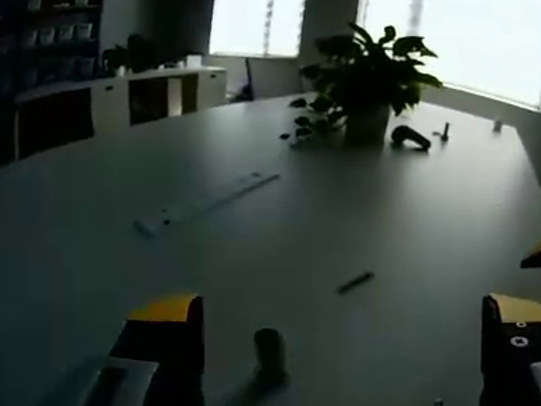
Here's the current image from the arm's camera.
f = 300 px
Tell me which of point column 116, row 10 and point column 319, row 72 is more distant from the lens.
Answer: Point column 116, row 10
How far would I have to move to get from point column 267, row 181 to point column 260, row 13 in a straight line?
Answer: About 3.317 m
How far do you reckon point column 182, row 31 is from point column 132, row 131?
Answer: About 4.285 m
